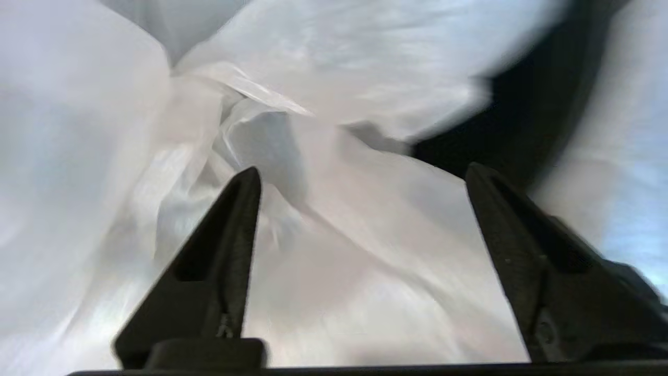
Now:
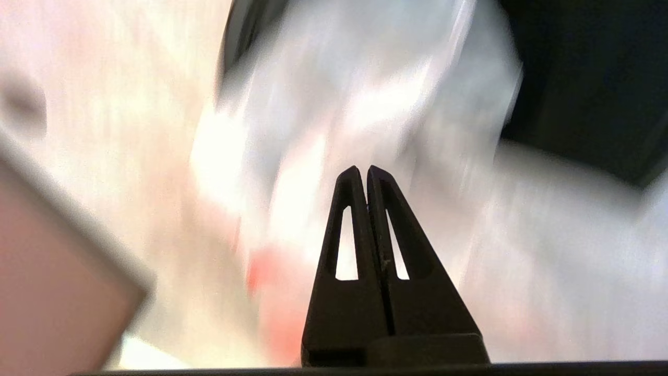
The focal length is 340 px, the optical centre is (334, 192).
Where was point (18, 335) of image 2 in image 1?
out of view
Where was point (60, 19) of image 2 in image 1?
out of view
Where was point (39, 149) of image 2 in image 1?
out of view
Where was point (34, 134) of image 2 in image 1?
out of view
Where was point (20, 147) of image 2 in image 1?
out of view
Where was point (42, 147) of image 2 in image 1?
out of view
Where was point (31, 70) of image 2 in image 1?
out of view
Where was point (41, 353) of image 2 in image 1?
out of view
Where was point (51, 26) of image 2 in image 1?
out of view
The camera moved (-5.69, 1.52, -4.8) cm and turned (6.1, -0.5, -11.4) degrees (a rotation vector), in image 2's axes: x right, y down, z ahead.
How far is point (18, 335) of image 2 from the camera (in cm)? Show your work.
In image 1: out of view, so can't triangulate
Depth: about 51.9 cm
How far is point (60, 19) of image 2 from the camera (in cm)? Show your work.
In image 1: out of view, so can't triangulate
Depth: about 41.1 cm
